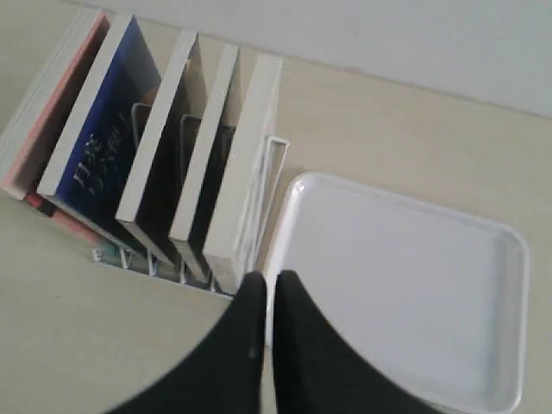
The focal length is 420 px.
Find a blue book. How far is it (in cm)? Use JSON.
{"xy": [84, 176], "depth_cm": 29.1}
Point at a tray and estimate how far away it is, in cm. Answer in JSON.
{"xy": [420, 284], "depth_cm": 44.2}
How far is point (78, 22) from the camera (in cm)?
30.0
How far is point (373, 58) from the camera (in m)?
0.52
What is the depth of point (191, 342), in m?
0.42
